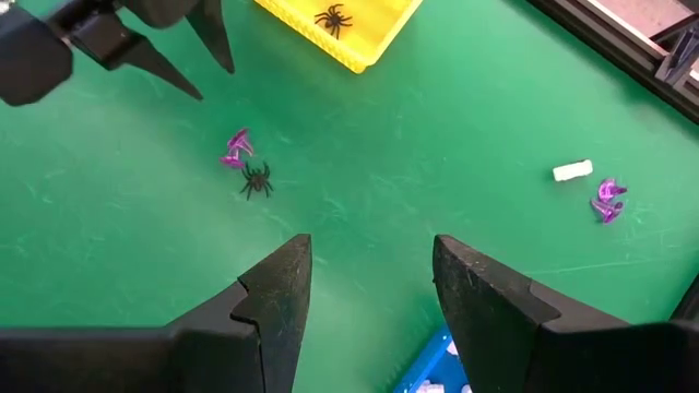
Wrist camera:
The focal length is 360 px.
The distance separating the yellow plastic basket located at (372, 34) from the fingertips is 263 mm.
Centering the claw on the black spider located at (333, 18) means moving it 24 mm to the left and 92 mm up.
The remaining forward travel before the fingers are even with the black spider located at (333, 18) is 257 mm.
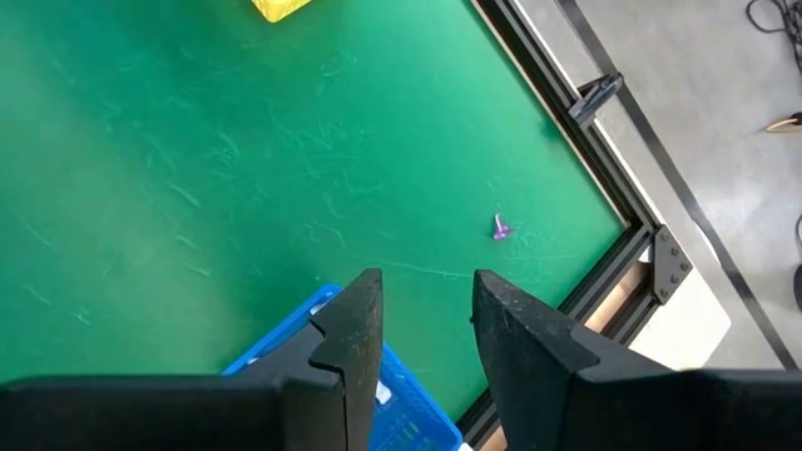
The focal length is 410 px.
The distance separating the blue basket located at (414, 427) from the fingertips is 256 mm.
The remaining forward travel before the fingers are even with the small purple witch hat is 253 mm.
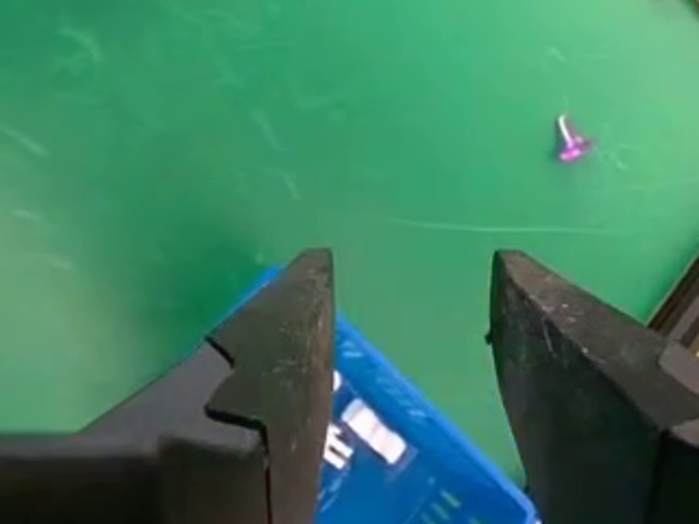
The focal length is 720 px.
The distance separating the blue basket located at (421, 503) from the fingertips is 257 mm.
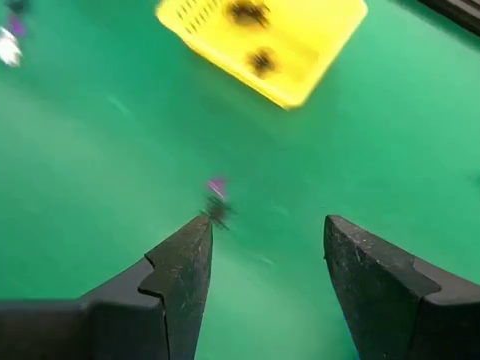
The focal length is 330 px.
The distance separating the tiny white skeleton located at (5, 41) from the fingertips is 413 mm.
